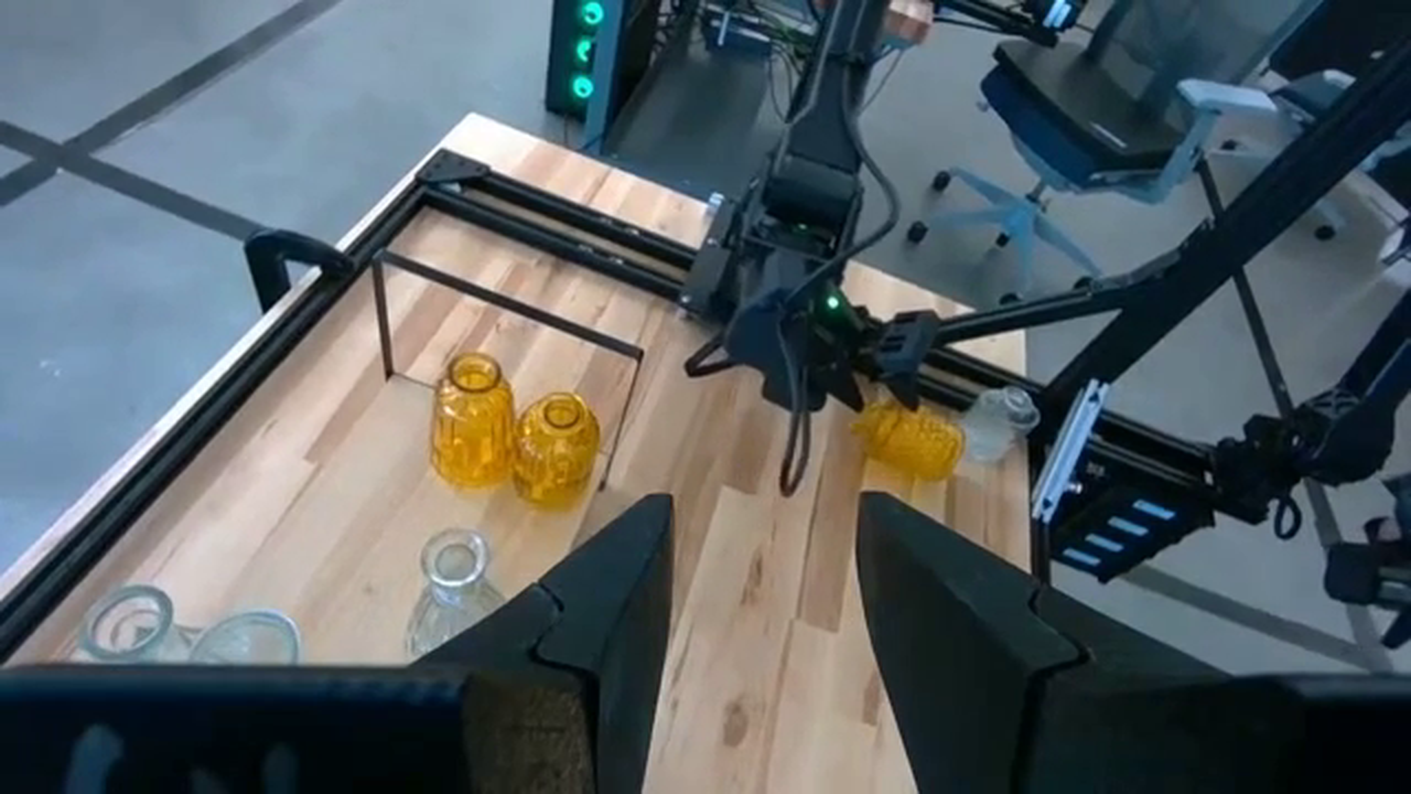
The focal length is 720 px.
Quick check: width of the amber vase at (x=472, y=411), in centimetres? Approximately 5.5 centimetres
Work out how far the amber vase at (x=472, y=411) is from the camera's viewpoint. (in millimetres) Approximately 494 millimetres
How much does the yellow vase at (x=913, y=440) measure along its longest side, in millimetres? Approximately 103 millimetres
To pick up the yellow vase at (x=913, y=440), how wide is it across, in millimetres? Approximately 63 millimetres
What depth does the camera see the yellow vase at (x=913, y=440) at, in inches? Approximately 27.5 inches
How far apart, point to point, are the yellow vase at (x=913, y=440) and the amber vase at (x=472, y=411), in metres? Approximately 0.418 metres
